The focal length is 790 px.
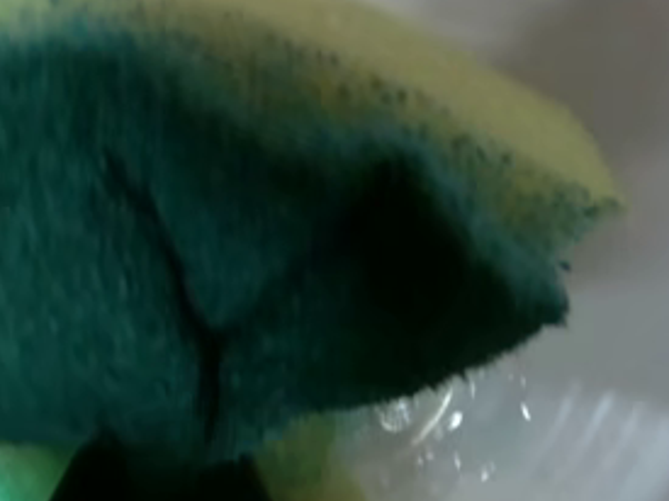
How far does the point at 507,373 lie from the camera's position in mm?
126

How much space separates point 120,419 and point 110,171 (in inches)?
0.99

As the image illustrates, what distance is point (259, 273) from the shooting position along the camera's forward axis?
0.264 ft

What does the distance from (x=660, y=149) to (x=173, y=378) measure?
77 mm

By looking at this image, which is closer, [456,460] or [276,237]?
[276,237]

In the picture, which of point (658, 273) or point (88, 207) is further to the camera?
point (658, 273)

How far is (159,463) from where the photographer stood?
0.08m

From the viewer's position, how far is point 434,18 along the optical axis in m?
0.10

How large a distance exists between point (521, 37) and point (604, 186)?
2.6 centimetres

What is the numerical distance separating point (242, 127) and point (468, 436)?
0.234 ft

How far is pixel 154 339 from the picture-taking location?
0.259ft

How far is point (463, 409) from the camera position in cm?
12.7

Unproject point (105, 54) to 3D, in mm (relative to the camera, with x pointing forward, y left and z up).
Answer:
(73, 22, 19)

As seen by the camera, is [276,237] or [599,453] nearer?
[276,237]

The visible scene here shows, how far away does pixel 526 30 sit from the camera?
0.338ft

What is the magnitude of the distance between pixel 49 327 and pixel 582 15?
0.07 metres

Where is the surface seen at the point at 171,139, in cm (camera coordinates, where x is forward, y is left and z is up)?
(7.6, 1.6, 1.1)

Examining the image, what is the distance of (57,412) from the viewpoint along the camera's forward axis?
81mm

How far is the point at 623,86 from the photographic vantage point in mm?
113

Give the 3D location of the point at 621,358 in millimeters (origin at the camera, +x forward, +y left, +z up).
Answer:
(134, -43, -16)
